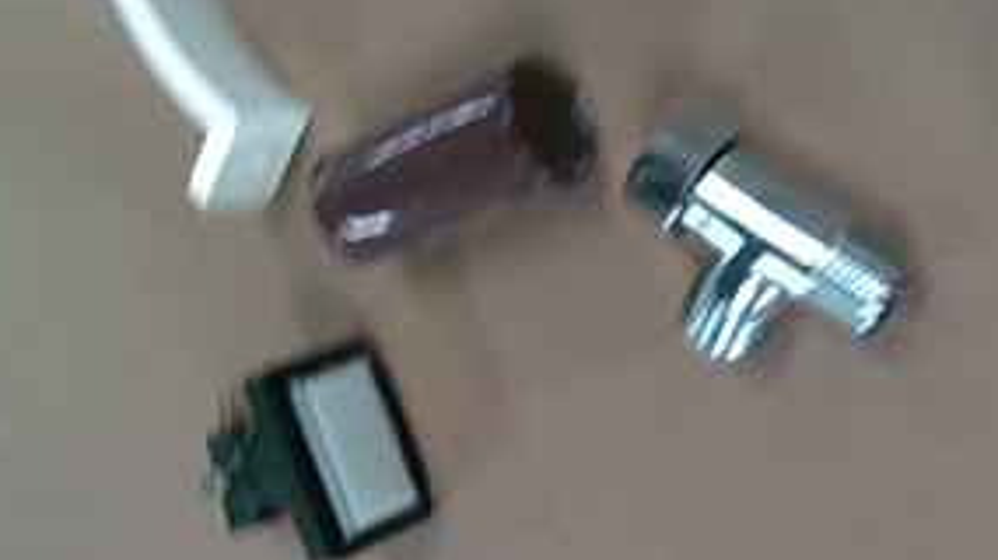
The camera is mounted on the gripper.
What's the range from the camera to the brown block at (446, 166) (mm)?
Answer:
Looks like 290 mm.
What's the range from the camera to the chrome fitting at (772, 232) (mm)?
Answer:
Looks like 270 mm.
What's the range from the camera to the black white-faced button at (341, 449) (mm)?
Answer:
Looks like 333 mm.
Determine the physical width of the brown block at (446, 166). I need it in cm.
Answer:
The brown block at (446, 166): about 2.4 cm.
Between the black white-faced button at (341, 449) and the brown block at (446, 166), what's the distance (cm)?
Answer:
They're about 8.3 cm apart.
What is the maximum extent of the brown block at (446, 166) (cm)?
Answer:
around 6.3 cm
